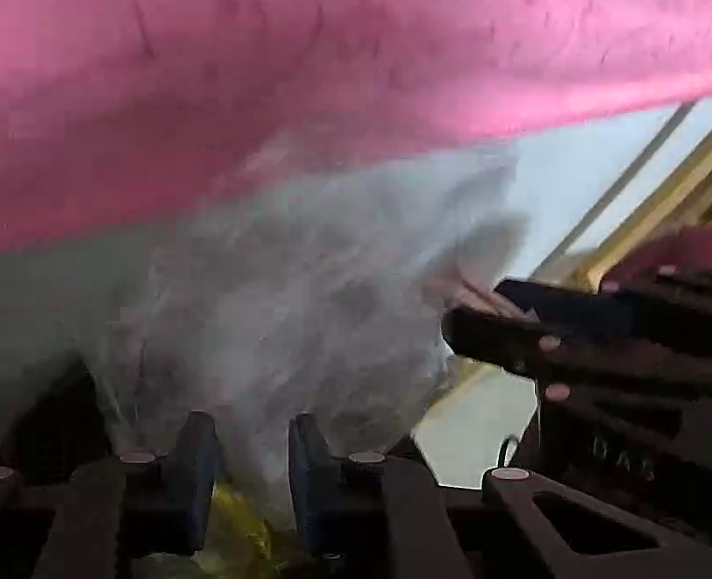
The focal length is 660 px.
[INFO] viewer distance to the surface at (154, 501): 3.6 in
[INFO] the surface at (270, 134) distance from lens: 8.8 in
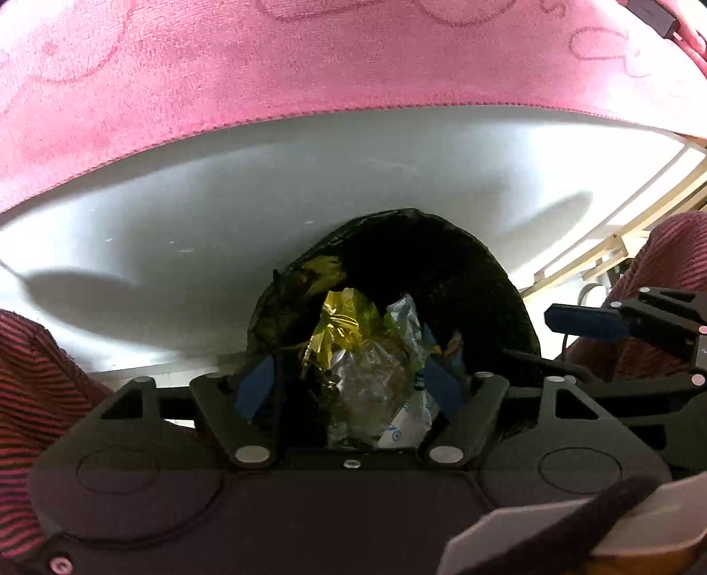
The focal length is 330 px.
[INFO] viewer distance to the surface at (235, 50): 3.5 in
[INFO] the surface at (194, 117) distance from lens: 4.2 in
